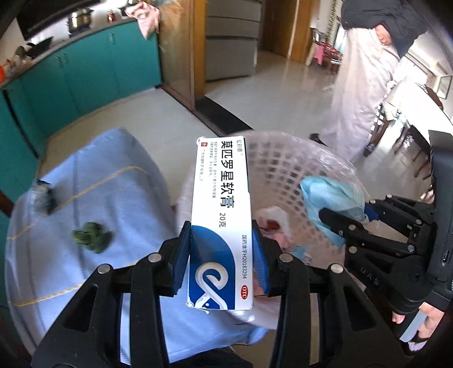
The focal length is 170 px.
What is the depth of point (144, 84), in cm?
133.3
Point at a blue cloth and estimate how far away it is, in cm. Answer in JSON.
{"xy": [321, 192], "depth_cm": 15.6}
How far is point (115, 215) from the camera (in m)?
0.218
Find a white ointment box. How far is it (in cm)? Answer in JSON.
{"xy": [220, 269], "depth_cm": 9.7}
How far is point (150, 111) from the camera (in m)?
1.198
